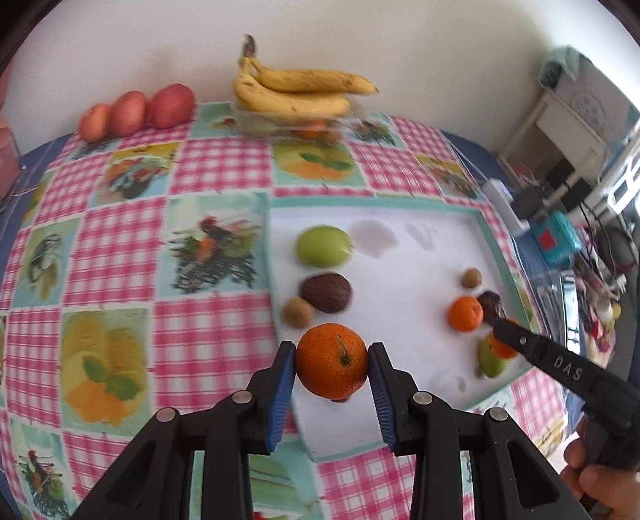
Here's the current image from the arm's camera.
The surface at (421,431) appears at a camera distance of 5.8 cm.
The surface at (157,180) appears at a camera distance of 26.0 cm.
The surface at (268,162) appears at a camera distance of 30.5 cm.
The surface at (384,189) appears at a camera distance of 32.2 cm.
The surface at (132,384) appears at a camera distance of 15.5 cm.
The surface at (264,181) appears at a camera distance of 28.6 cm.
